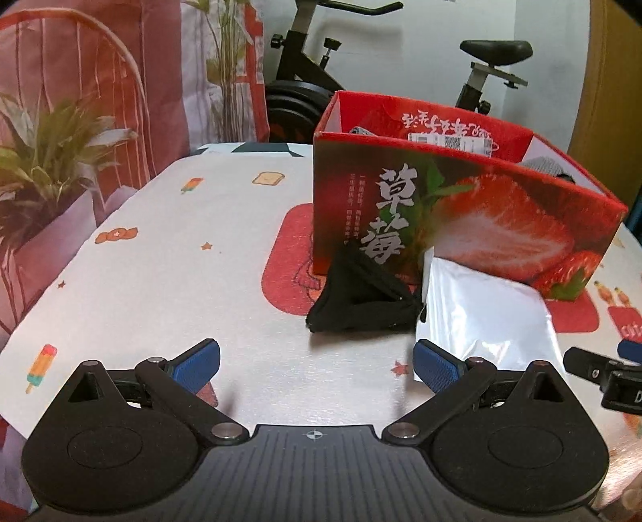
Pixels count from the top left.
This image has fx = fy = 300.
Question: In this image, which is closer: the spot at pixel 281,421 or the spot at pixel 490,60?
Answer: That's the spot at pixel 281,421.

Question: Where in the image do you see the exercise bike, and how far from the camera (in millimeters)? If it isn't there, say 'null'.
Answer: 321,68, 784 mm

Question: Tell me if the white plastic pouch near 481,317 is nearer to the camera than 470 mm. Yes or no? If it isn't there, say 'null'.
Answer: yes

Question: How far would I have to move to get from the black folded cloth near 361,299 to the spot at pixel 255,106 in a straight line in millimeters? If it isn't there, say 'null'.
Answer: I get 725 mm.

